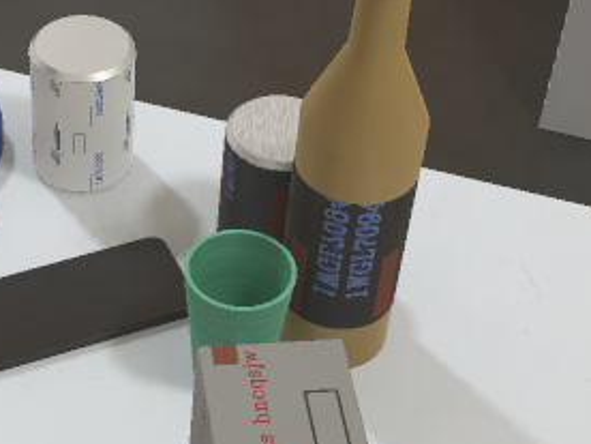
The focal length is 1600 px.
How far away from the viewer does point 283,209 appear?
1.064 metres

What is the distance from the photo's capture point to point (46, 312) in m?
1.064

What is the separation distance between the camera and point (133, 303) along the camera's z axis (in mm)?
1077

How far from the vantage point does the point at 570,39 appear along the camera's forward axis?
86.55 inches

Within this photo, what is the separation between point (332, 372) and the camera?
797 mm

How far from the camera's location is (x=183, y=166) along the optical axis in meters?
1.192

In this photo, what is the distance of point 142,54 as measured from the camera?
2.358 meters
